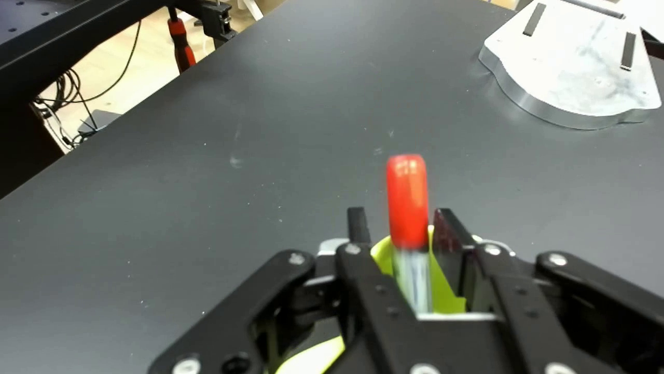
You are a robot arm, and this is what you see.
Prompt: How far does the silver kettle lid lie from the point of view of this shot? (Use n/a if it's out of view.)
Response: n/a

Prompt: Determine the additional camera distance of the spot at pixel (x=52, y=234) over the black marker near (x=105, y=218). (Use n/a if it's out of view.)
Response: n/a

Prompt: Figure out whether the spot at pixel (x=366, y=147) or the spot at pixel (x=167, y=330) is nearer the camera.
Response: Looks like the spot at pixel (x=167, y=330).

